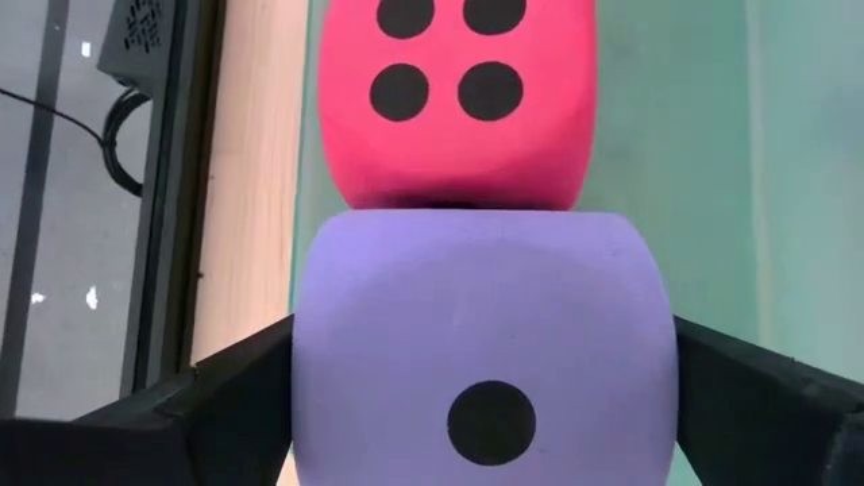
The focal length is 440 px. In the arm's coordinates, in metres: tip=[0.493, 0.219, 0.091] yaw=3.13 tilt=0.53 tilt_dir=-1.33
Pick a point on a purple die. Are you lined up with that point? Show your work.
Purple die: at (485, 354)
Spot straight below the gripper: (476, 324)
Gap right in the image ≈ 0.003 m
Gap up in the image ≈ -0.005 m
Image right, in the arm's axes = (cos(yaw), sin(yaw)) = (cos(3.13), sin(3.13)) = (-1.000, 0.012)
Image up, in the arm's axes = (-sin(yaw), cos(yaw)) = (-0.012, -1.000)
Move = gap right × image right + gap up × image up = 0.003 × (-1.000, 0.012) + (-0.005) × (-0.012, -1.000) = (-0.003, 0.005) m
Target = tip + move = (0.493, 0.219) + (-0.003, 0.005) = (0.490, 0.224) m
Distance to move = √((-0.003)² + 0.005²) = 0.006 m
Lined up (within 0.02 m)? 0.006 < 0.02, so yes
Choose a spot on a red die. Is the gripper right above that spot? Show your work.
Red die: at (458, 100)
Spot straight below the gripper: (476, 324)
Gap right in the image ≈ -0.003 m
Gap up in the image ≈ 0.055 m
Image right, in the arm's axes = (cos(yaw), sin(yaw)) = (cos(3.13), sin(3.13)) = (-1.000, 0.012)
Image up, in the arm's axes = (-sin(yaw), cos(yaw)) = (-0.012, -1.000)
Move = gap right × image right + gap up × image up = -0.003 × (-1.000, 0.012) + 0.055 × (-0.012, -1.000) = (0.002, -0.055) m
Target = tip + move = (0.493, 0.219) + (0.002, -0.055) = (0.495, 0.164) m
Distance to move = √(0.002² + (-0.055)²) = 0.055 m
Lined up (within 0.02 m)? 0.055 ≥ 0.02, so no
